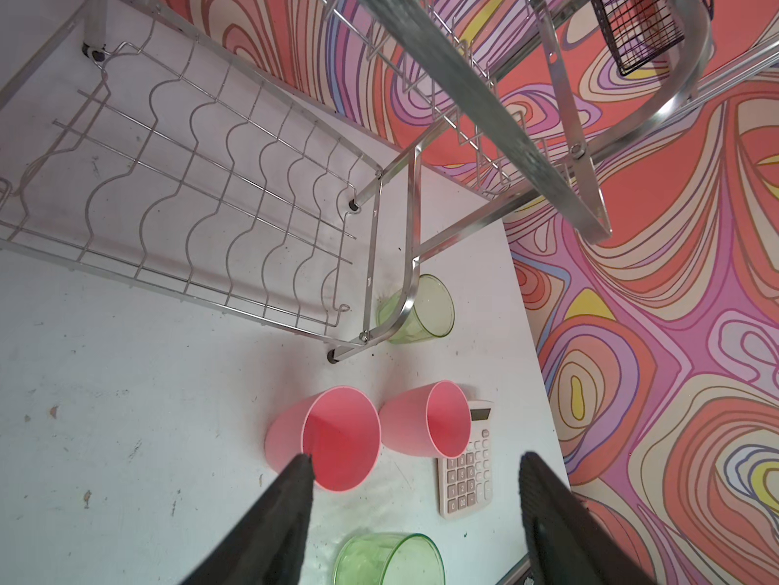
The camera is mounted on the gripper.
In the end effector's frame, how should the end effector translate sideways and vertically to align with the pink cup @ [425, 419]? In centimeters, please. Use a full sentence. Move the gripper 1.3 cm to the right and 18.9 cm down.
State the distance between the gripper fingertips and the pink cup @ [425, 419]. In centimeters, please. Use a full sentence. The pink cup @ [425, 419] is located 27.1 cm from the end effector's fingertips.
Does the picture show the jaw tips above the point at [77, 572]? Yes.
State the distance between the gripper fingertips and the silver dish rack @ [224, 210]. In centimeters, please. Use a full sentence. The silver dish rack @ [224, 210] is located 37.7 cm from the end effector's fingertips.
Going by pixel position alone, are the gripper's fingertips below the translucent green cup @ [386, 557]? No.
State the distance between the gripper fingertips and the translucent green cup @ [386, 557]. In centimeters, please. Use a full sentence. The translucent green cup @ [386, 557] is located 26.5 cm from the end effector's fingertips.
